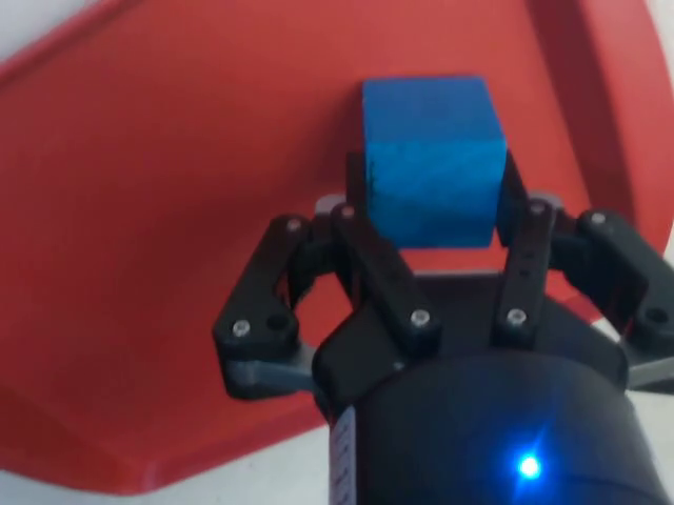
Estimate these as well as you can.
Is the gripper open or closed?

The gripper is closed around a blue block.

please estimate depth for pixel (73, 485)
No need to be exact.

0.40 meters

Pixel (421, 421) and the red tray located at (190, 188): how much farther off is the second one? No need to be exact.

0.17 meters

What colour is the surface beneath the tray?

white or off-white

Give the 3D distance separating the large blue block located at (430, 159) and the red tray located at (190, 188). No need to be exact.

0.12 meters

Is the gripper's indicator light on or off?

on, glowing blue

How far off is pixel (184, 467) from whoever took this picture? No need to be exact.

0.43 meters

